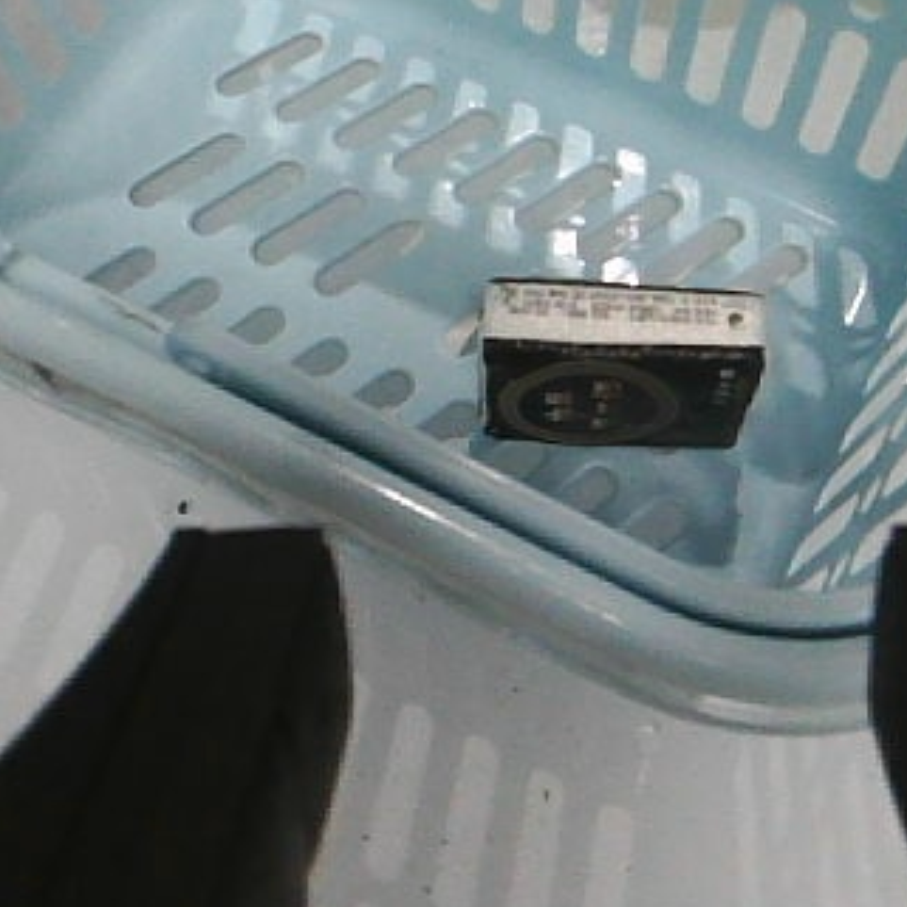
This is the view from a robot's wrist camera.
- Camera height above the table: 384 mm.
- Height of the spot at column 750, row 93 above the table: 43 mm.
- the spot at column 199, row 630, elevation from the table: 284 mm.
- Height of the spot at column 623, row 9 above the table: 56 mm.
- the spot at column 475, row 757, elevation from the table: 0 mm.
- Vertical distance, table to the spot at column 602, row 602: 188 mm.
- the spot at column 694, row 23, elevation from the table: 62 mm.
